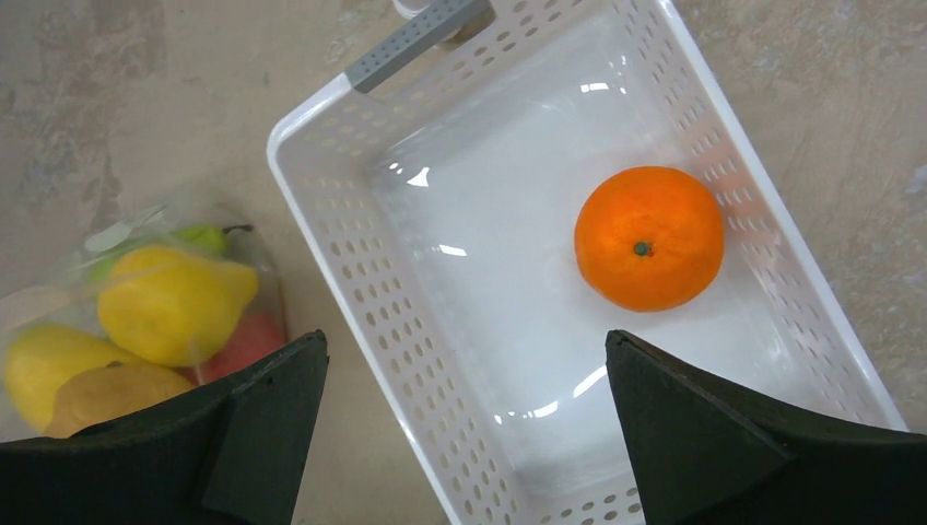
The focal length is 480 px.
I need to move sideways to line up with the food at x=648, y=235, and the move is 84 millimetres to the right.
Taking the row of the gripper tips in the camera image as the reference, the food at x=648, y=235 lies above it.
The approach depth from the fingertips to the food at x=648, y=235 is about 79 millimetres.
